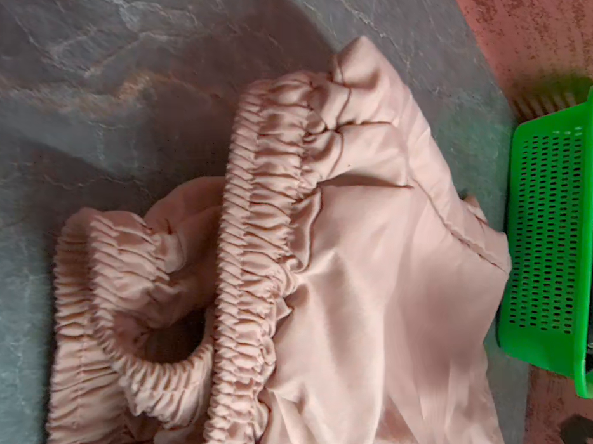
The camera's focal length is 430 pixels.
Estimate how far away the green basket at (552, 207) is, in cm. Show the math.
Actual size ≈ 31.6 cm
Edge pixels: (553, 372), (557, 112)
Apparent size = √((557 − 553)² + (372 − 112)²) = 260 px
Distance = focal length × actual size / apparent size = 430 × 31.6 / 260 = 52.3 cm
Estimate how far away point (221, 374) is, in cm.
14.0
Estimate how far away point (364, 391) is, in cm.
18.6
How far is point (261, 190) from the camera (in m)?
0.157
